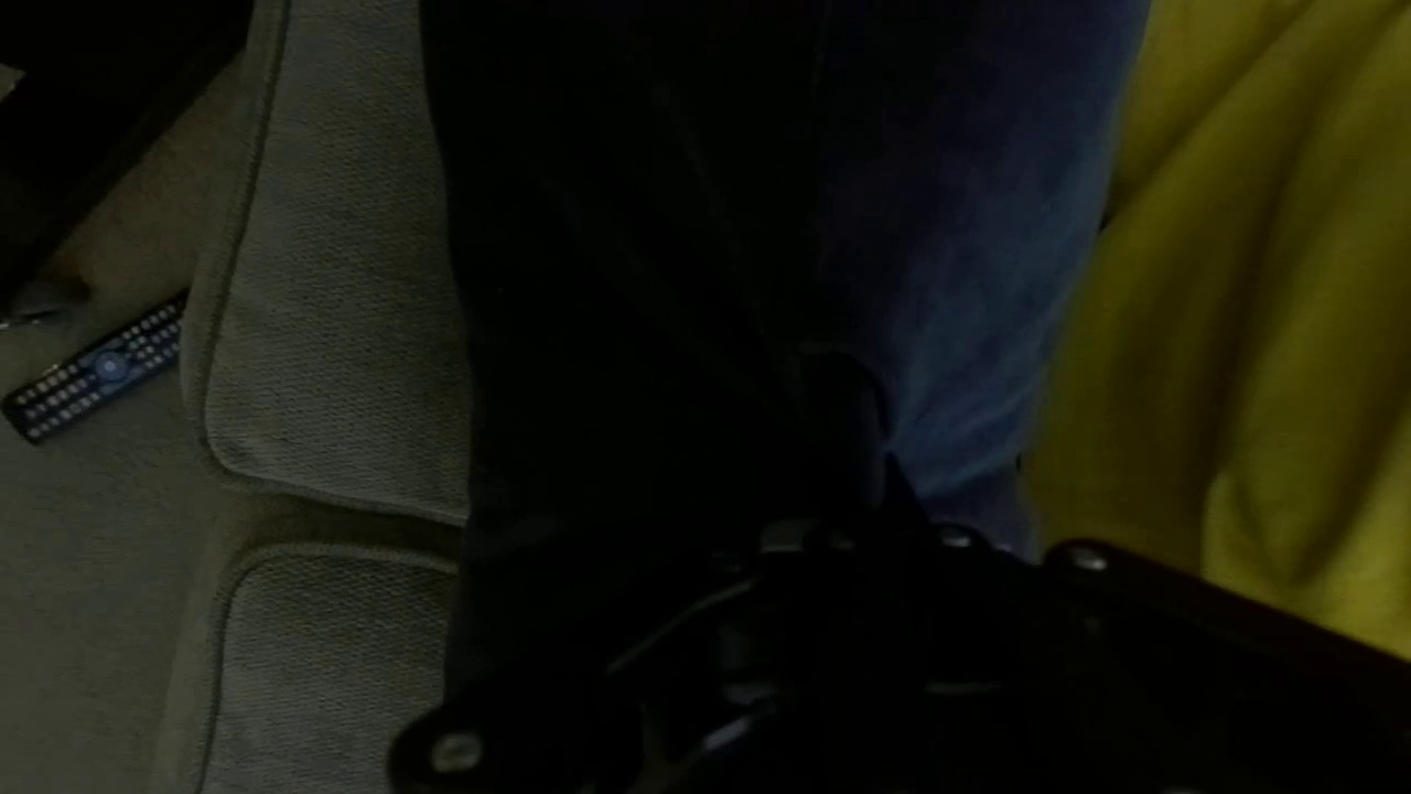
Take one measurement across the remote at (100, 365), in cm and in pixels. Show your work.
True size ≈ 5.0 cm
Edges: (89, 346), (119, 396)
Size in pixels = √((119 − 89)² + (396 − 346)²) = 58 px
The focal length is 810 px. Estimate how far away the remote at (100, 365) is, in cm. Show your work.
Distance = focal length × true size ÷ size in pixels = 810 × 5.0 ÷ 58 = 69.8 cm
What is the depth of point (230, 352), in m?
0.356
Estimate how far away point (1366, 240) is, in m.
0.265
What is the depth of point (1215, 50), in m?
0.348
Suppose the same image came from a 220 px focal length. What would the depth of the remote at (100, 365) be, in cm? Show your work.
Distance = focal length × true size ÷ size in pixels = 220 × 5.0 ÷ 58 = 19.0 cm
